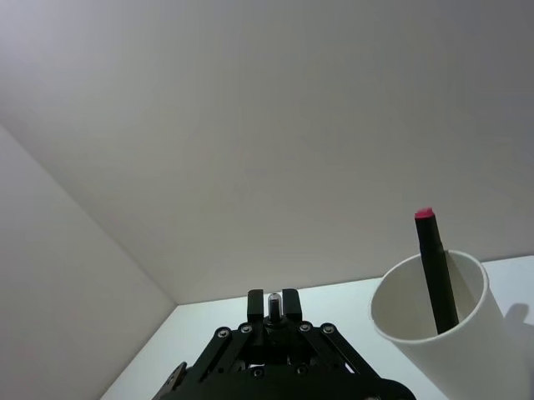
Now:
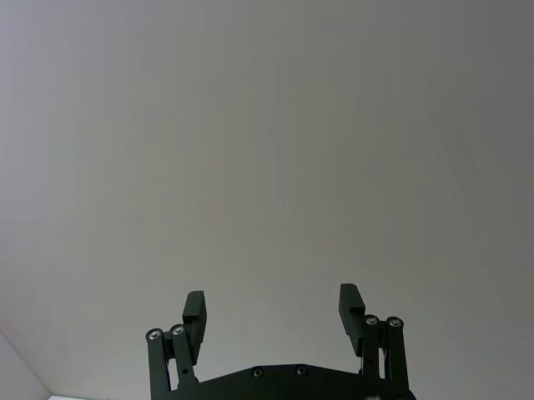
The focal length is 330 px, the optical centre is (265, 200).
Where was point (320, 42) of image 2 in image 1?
out of view
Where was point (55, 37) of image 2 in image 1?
out of view
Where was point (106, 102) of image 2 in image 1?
[210, 17]
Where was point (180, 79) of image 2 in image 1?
out of view
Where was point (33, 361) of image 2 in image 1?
[159, 277]
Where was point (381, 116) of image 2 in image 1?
out of view
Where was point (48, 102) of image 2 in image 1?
[162, 30]
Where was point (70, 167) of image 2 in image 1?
[183, 85]
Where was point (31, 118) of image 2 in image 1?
[148, 50]
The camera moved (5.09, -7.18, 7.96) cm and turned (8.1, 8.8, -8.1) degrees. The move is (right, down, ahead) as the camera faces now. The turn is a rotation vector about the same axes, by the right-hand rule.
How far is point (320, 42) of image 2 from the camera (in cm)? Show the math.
Same point in image 1: out of view, so can't triangulate
Depth by eye ≈ 20.8 cm
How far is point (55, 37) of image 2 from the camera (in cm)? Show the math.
Same point in image 1: out of view, so can't triangulate
Depth by eye ≈ 27.4 cm
